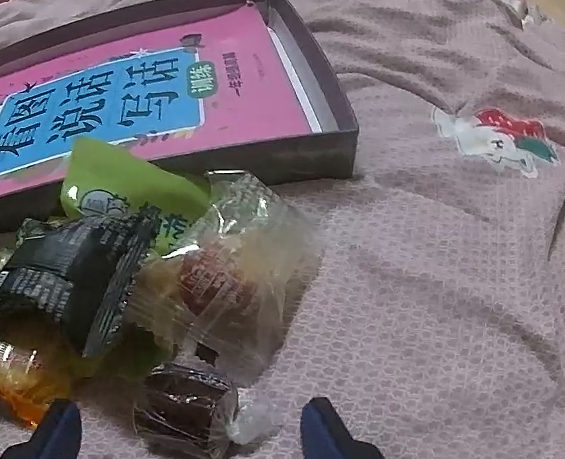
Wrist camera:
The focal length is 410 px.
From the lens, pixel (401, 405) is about 12 centimeters away.
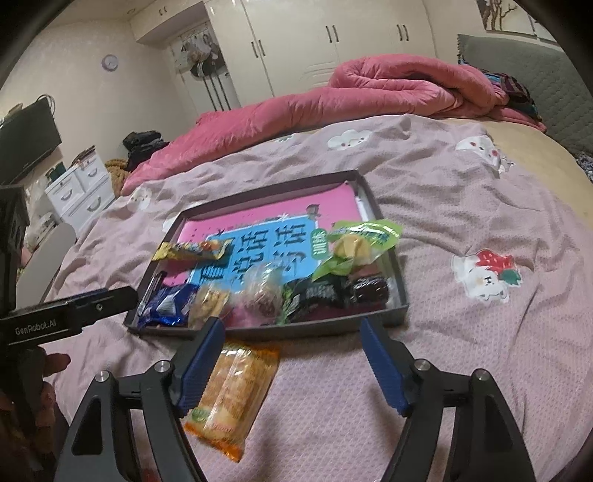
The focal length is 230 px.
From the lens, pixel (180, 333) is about 19 centimeters away.
